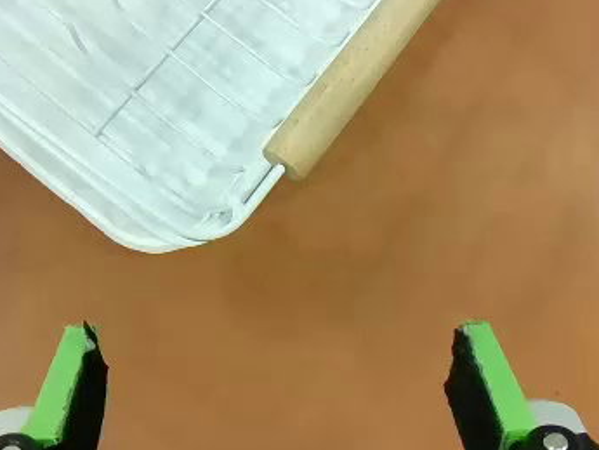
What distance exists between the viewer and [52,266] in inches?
11.34

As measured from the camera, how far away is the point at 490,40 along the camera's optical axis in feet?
1.10

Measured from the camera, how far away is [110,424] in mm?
289

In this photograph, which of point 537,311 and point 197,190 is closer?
point 197,190

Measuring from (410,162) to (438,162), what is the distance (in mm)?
16

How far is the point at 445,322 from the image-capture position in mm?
322

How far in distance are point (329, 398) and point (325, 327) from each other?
37 mm

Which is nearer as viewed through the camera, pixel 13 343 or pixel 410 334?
pixel 13 343

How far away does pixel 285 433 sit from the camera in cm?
30.5

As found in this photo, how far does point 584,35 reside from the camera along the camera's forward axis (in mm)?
347

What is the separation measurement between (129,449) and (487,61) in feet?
0.92

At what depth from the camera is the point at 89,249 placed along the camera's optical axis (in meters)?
0.29

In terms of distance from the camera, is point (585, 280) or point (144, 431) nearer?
point (144, 431)

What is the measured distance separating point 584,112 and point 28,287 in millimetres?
321

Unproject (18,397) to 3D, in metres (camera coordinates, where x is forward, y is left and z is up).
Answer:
(0.281, 0.138, -0.087)

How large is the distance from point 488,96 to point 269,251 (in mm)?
147

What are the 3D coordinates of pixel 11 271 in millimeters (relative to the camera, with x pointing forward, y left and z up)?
(284, 140, -25)

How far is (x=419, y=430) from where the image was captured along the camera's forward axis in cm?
31.8

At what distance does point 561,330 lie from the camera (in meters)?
0.34

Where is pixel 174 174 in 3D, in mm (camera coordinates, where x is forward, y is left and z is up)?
(290, 59, 23)

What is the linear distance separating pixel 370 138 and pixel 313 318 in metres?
0.10
